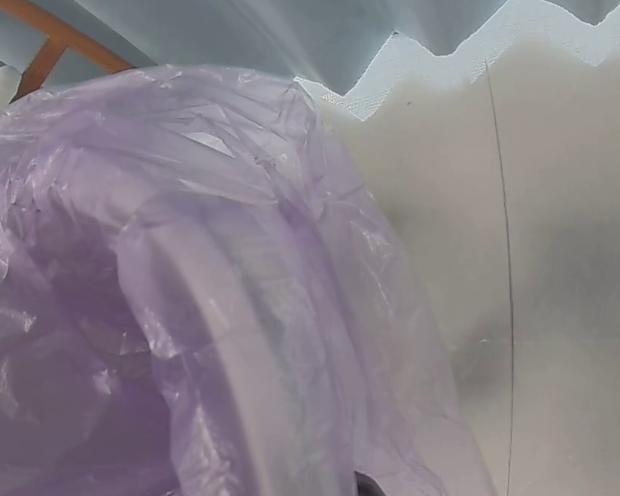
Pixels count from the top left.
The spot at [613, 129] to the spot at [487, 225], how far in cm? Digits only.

19.5

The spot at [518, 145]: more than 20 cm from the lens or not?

yes

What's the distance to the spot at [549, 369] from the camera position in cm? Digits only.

33.6

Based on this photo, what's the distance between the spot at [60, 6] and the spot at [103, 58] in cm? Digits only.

10.9

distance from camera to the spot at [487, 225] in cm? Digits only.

43.0

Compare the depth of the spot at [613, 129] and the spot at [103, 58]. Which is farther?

spot at [103, 58]

